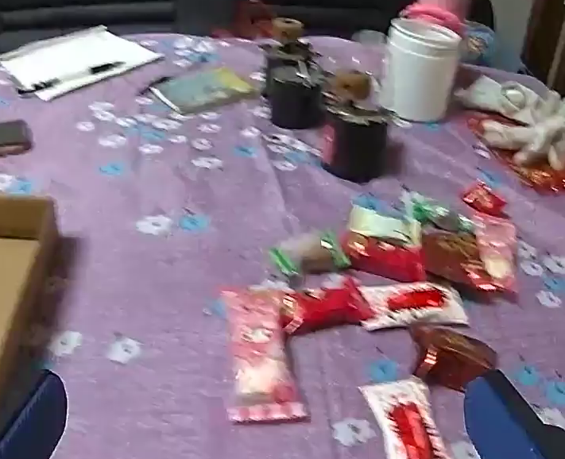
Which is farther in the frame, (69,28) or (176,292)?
(69,28)

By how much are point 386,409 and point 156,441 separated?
12.5cm

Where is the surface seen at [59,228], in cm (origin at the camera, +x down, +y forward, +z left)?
(-0.1, 36.1, 17.7)

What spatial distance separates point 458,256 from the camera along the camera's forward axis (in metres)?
0.342

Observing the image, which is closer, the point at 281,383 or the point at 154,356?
the point at 281,383

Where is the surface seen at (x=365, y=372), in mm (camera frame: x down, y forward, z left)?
(87, 285, -50)

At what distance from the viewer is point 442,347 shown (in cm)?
26.8

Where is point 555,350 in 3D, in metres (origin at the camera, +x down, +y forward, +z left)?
(0.087, 0.305, -0.197)

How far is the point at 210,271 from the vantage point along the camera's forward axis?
34.0cm

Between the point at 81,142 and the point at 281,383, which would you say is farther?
the point at 81,142

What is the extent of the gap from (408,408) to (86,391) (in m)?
0.182

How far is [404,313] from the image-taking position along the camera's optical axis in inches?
12.27

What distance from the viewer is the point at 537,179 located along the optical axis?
1.471ft

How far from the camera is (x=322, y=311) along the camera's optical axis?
1.001 ft

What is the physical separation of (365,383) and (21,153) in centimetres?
39.0

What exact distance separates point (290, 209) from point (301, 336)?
0.424 ft

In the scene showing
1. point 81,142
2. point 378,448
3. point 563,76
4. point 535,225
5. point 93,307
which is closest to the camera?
point 378,448

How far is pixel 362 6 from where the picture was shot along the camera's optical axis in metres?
1.484

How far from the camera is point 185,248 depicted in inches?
14.05

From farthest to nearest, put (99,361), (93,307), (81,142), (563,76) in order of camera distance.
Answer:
(563,76)
(81,142)
(93,307)
(99,361)

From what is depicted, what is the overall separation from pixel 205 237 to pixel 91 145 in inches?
7.38

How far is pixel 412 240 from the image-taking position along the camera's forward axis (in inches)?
14.89

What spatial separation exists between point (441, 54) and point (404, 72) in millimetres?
49
